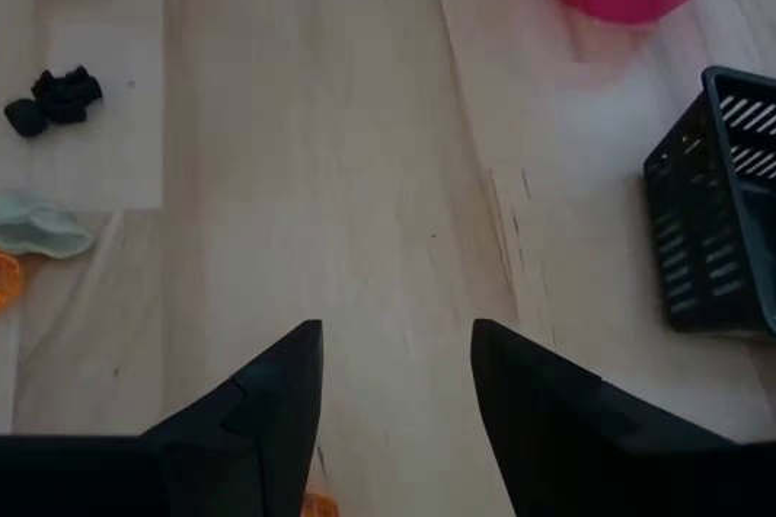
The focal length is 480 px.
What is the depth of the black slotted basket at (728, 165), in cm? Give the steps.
Actual span ~ 10.4 cm
Edges: (727, 69), (727, 331)
Span in the image = 331 - 69 = 262 px
Distance = focal length * actual span / span in the image = 480 * 10.4 / 262 = 19.1 cm
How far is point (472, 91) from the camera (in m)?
0.23
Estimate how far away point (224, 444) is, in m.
0.06
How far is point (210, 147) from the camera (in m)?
0.20
